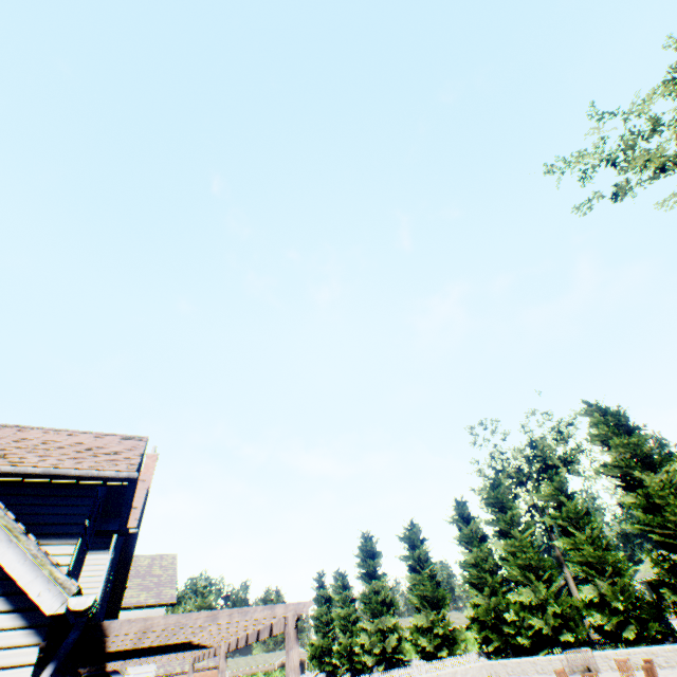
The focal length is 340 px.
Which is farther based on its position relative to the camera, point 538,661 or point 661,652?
point 538,661

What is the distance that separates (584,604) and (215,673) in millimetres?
40100

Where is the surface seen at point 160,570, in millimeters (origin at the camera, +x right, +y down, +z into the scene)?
(-15328, 19967, 29109)

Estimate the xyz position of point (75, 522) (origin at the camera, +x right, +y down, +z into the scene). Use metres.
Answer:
(-4.66, 3.25, 6.00)

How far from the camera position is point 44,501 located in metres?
6.00

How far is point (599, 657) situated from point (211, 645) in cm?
2284

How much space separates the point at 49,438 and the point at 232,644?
6073 millimetres

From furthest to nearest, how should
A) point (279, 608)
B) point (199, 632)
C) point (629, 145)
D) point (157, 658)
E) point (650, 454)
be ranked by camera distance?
point (650, 454) → point (629, 145) → point (157, 658) → point (199, 632) → point (279, 608)

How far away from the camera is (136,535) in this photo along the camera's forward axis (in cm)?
1655

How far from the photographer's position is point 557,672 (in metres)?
12.3

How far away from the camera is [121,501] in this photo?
8203mm

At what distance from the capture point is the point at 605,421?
907 inches

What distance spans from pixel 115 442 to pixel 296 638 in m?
5.54

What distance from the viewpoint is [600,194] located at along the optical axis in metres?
16.4

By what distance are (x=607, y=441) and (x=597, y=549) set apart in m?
6.95

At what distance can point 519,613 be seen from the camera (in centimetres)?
2311

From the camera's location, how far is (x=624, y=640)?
20.0 metres

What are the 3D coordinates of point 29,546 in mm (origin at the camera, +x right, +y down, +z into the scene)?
(-3710, 2492, 4059)

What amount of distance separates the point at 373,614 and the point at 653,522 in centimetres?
3047

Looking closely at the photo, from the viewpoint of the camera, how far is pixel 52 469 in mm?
5777

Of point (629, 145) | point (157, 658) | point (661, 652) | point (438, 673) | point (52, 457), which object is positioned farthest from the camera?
point (438, 673)

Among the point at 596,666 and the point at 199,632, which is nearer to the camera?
the point at 199,632

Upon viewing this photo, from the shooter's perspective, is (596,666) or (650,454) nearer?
(596,666)
